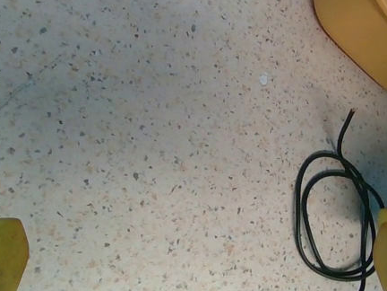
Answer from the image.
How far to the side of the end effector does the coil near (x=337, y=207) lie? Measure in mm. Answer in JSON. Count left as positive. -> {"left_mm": -105}
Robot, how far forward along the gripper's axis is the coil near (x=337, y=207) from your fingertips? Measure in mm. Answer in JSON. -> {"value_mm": 137}
